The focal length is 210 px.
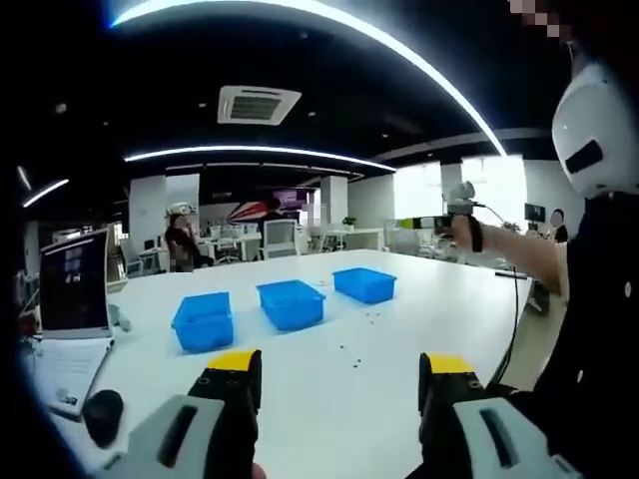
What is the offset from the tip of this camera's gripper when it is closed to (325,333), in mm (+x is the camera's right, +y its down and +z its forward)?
(-13, 91, 257)

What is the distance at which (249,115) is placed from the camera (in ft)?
6.712

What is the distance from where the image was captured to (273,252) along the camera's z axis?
2593 millimetres

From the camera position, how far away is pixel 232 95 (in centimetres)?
154.1

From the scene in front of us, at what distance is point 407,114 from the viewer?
8.179 ft

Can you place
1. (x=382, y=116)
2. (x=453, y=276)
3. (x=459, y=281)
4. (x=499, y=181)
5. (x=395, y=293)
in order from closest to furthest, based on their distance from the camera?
(x=395, y=293) → (x=459, y=281) → (x=453, y=276) → (x=382, y=116) → (x=499, y=181)

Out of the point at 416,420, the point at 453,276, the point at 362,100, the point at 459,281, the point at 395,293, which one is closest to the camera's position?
the point at 416,420

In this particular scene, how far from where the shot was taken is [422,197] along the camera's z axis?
464.1 cm

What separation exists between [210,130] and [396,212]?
176.61 inches

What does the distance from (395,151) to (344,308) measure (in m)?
4.536

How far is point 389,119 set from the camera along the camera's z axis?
106.13 inches

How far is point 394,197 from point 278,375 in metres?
5.326

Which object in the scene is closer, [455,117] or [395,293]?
[395,293]

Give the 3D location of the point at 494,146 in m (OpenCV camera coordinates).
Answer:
(3.232, -2.270, 2.848)

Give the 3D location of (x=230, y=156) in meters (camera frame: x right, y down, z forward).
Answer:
(-2.090, -2.065, 3.495)

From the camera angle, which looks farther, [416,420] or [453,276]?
[453,276]

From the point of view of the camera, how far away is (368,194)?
17.229ft

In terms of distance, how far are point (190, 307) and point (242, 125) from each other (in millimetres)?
3166

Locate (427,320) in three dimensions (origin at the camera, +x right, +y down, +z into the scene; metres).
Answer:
(0.201, 0.133, 0.406)

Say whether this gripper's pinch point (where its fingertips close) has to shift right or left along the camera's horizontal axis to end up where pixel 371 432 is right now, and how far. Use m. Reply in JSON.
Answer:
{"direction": "right", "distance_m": 0.042}

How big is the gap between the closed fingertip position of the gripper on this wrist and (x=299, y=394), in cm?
16.3

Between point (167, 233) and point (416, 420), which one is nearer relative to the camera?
point (416, 420)

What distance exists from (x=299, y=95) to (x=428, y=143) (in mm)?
2906

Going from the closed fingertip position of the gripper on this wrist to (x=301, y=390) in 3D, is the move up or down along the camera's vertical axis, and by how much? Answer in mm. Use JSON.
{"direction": "down", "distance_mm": 121}

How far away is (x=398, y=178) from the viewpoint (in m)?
4.958

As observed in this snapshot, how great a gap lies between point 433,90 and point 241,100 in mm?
2313

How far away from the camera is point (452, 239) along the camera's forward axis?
0.411 metres
